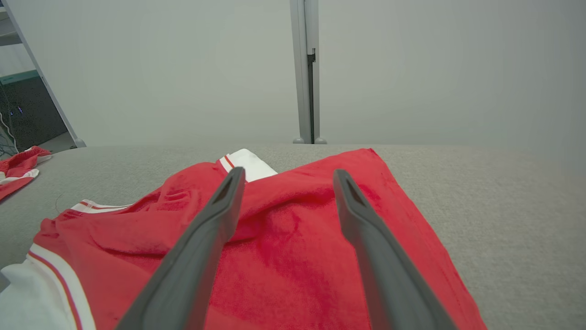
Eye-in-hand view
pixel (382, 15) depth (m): 0.509
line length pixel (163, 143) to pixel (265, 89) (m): 0.468
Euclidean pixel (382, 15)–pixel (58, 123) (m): 2.257
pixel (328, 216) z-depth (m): 0.221
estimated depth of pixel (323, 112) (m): 0.658
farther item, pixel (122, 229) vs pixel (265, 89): pixel (265, 89)
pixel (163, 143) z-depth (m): 0.841
